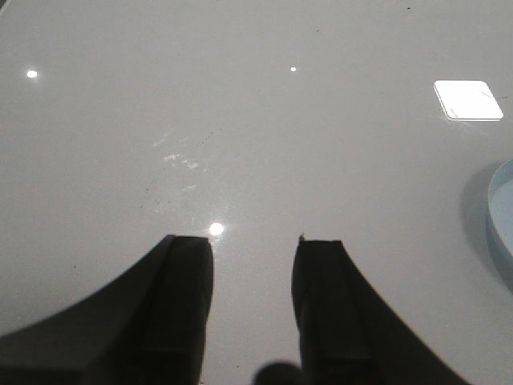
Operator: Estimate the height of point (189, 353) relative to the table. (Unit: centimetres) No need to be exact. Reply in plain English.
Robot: Its height is 24 cm.
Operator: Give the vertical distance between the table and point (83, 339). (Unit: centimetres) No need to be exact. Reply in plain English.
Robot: Its height is 25 cm.
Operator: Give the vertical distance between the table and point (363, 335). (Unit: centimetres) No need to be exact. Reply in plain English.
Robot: Its height is 24 cm.
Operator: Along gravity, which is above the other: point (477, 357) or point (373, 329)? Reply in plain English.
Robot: Point (373, 329) is higher.
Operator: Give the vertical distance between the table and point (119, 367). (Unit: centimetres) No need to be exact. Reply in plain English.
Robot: It's 24 cm up.
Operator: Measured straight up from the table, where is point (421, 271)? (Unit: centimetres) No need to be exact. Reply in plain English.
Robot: Its height is 0 cm.
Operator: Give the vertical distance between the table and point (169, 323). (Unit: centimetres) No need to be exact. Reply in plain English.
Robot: It's 23 cm up.
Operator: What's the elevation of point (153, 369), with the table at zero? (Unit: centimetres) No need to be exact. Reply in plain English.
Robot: It's 23 cm up.
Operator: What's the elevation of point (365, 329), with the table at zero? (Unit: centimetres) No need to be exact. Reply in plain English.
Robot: Its height is 24 cm.
